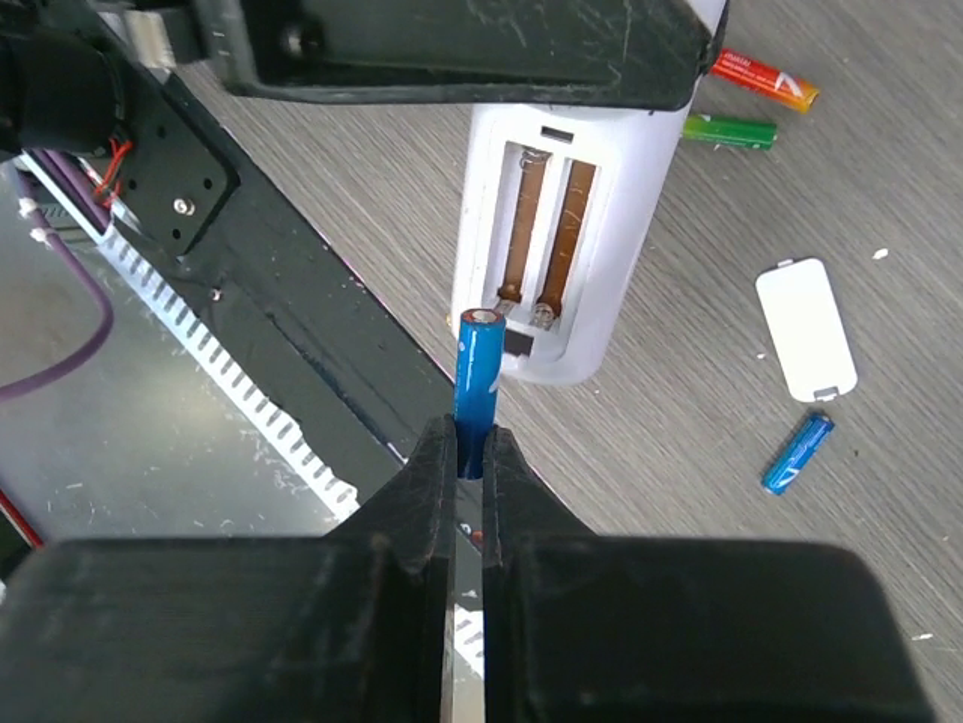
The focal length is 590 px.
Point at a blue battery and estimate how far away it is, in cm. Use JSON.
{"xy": [817, 428], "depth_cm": 26.0}
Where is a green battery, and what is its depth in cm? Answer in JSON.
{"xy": [713, 128], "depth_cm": 23.9}
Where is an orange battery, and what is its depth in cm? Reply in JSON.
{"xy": [733, 67], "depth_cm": 23.1}
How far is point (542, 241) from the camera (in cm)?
14.0
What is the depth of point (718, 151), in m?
0.25
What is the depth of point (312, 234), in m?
0.33
